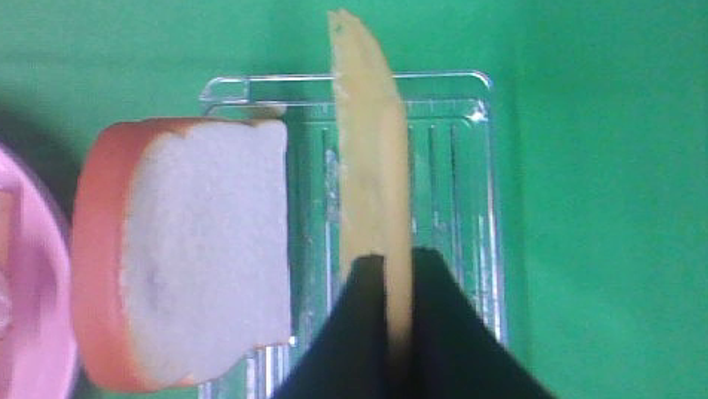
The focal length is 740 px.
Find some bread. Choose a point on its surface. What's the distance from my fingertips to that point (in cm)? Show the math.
Where the fingertips would meet: pixel (385, 306), depth ≈ 12.0 cm
Bread: pixel (180, 207), depth ≈ 27.0 cm
Ahead = object depth - fingertip depth = 27.0 - 12.0 = 15.0 cm
Right of the fingertips ≈ -7.4 cm
Down from the fingertips ≈ 0.3 cm
Straight-line distance = √(ahead² + right² + down²) = √(15.0² + (-7.4)² + 0.3²) = 16.7 cm
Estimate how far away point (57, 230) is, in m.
0.351
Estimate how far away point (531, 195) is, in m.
0.370
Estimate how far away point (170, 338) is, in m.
0.262
